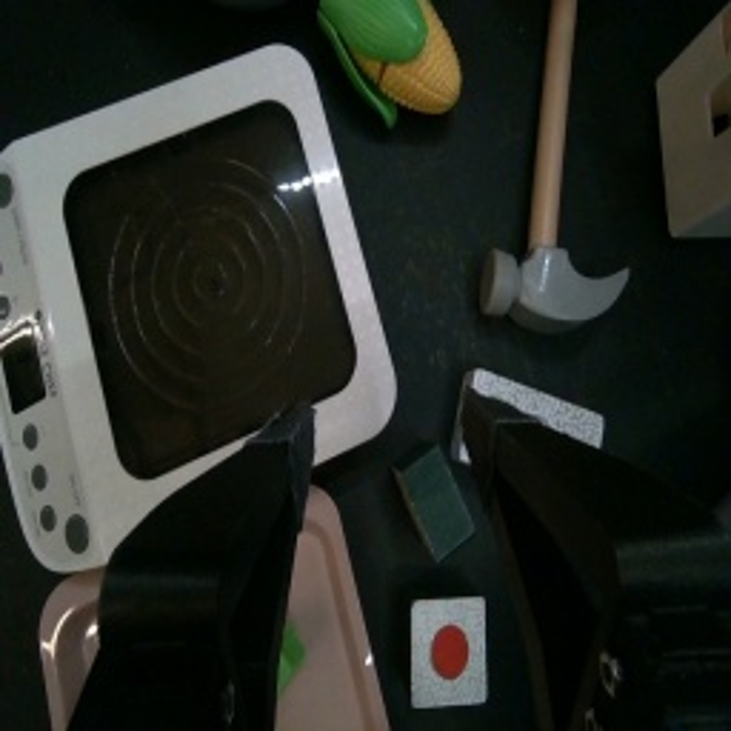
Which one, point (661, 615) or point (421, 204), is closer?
point (661, 615)

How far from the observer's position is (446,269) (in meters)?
0.227

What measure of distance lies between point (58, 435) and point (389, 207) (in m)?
0.166

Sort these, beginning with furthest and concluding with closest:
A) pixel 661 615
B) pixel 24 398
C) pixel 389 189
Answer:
pixel 389 189, pixel 24 398, pixel 661 615

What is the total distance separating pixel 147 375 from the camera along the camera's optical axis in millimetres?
186

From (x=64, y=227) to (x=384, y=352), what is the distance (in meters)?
0.139

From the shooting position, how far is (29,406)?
7.10 inches

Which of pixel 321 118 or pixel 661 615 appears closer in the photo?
pixel 661 615

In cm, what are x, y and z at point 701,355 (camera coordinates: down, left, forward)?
(-0.3, -17.8, 23.7)

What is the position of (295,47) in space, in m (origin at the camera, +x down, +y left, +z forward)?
(-0.123, 0.038, 0.231)

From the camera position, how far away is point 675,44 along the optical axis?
0.254 m

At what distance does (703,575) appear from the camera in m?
0.071

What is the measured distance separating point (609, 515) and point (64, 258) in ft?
0.669

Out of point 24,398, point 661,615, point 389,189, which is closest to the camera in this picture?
point 661,615

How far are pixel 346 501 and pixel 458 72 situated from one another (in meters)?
0.162

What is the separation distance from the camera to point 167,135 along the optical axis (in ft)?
0.625

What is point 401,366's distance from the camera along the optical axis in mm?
220

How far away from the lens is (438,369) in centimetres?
22.1

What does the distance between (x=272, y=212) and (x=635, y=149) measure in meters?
0.200

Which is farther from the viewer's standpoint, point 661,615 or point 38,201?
point 38,201

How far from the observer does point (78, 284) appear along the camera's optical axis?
0.184 metres

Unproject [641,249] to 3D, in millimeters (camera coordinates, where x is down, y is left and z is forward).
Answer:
(-46, -147, 240)

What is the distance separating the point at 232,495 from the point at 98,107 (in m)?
0.199
